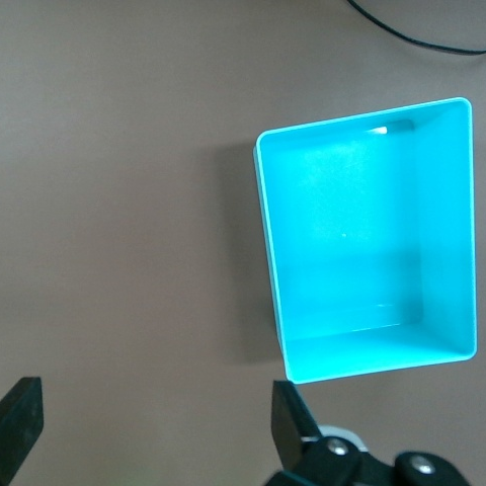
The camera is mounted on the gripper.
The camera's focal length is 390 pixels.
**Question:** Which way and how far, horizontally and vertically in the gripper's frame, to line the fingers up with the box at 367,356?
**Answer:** 25.7 centimeters to the right, 13.2 centimeters down

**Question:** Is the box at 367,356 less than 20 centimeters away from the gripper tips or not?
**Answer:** no

